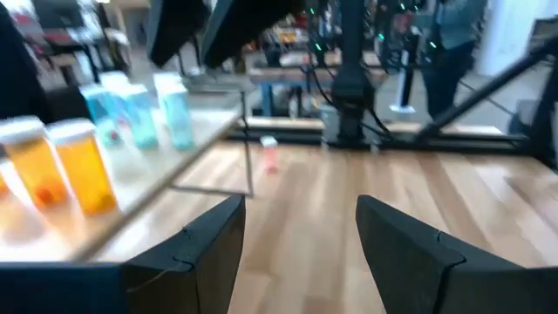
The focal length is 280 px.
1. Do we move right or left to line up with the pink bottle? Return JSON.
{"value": "left"}
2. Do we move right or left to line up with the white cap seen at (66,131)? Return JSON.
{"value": "left"}
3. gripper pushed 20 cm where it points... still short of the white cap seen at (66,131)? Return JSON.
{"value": false}
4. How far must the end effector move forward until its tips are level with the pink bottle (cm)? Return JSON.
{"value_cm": 42.7}
